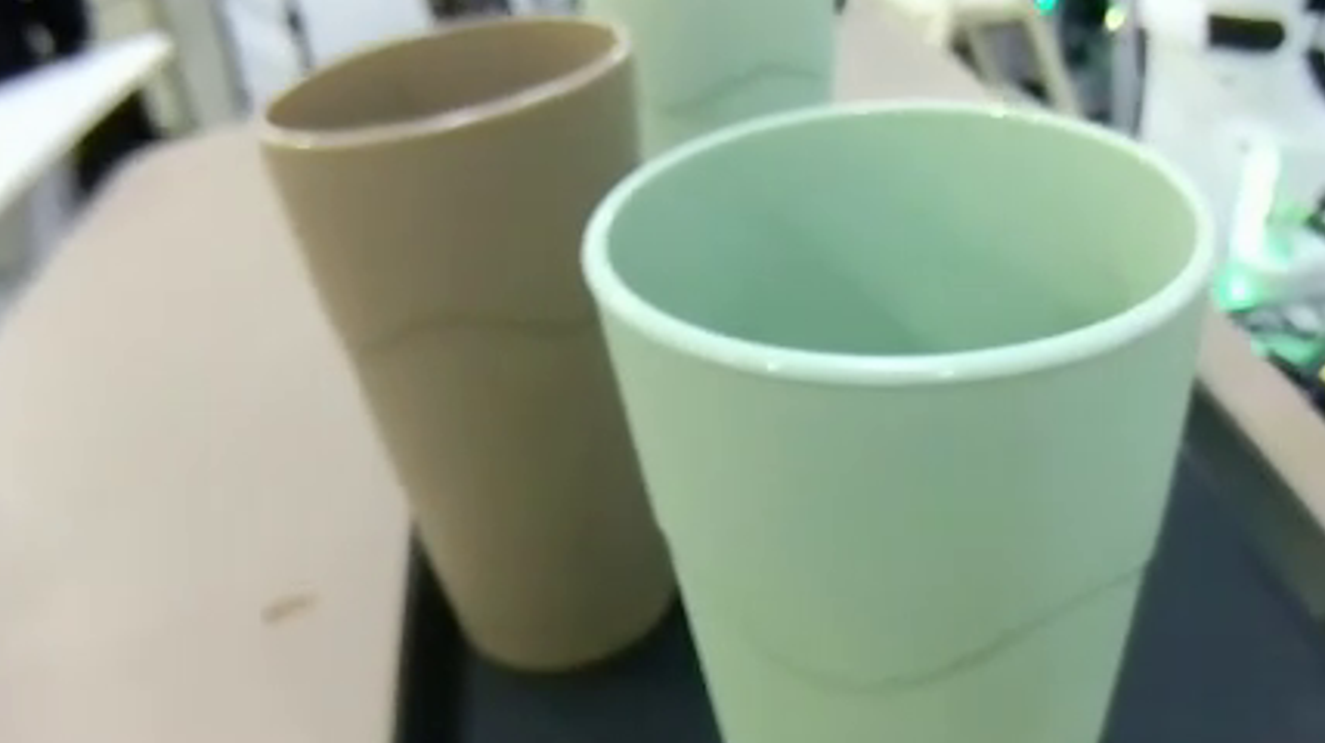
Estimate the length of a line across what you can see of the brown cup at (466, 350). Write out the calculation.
Actual size ≈ 16.7 cm
Edges: (441, 34), (492, 657)
Apparent size = √((492 − 441)² + (657 − 34)²) = 625 px
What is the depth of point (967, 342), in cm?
20.0
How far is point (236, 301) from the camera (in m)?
0.53
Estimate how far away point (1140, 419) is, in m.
0.13
